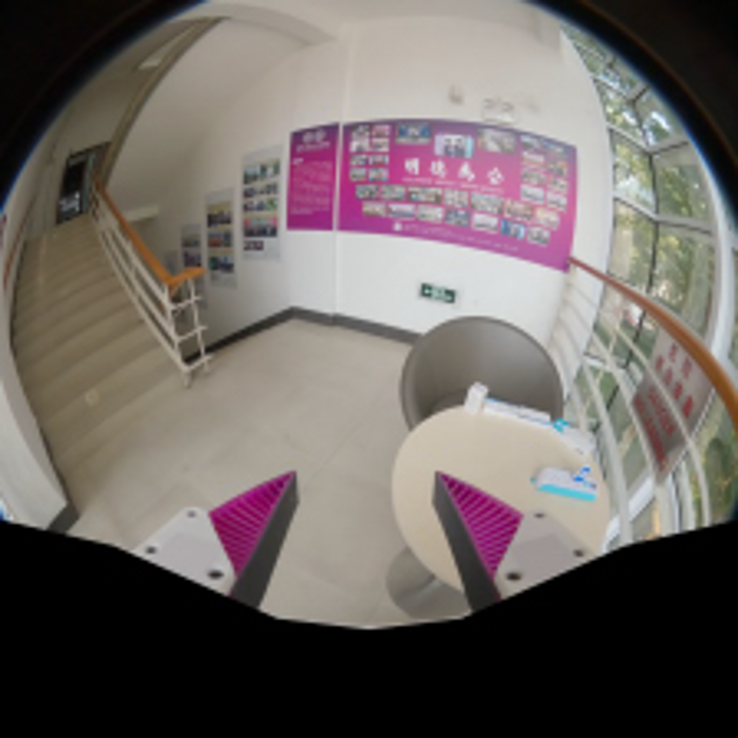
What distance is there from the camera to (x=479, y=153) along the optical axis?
1732 mm

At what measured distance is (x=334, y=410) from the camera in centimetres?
199.8

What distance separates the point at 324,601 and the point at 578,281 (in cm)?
276.9

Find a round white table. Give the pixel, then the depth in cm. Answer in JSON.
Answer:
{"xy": [472, 466], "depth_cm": 62.9}

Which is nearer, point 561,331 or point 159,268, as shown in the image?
point 159,268

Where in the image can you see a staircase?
(84,331)

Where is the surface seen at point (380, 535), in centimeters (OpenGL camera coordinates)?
(5.3, -80.2, -121.8)

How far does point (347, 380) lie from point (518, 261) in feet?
5.74

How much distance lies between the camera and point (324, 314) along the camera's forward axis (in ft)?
10.41

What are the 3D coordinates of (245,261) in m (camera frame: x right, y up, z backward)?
(-1.607, 1.376, -3.321)

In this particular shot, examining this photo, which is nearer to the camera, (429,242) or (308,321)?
(429,242)

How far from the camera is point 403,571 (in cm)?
104.2

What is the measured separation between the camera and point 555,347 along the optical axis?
199.9 centimetres

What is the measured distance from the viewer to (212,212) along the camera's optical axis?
3.14 m

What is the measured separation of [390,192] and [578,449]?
2.45 meters

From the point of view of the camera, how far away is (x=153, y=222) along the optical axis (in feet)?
12.62

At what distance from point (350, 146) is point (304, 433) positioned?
2.54m

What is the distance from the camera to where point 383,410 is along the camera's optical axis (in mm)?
2023

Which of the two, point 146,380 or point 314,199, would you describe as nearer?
point 146,380

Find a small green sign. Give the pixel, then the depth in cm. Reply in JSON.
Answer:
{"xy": [433, 298], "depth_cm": 257.7}
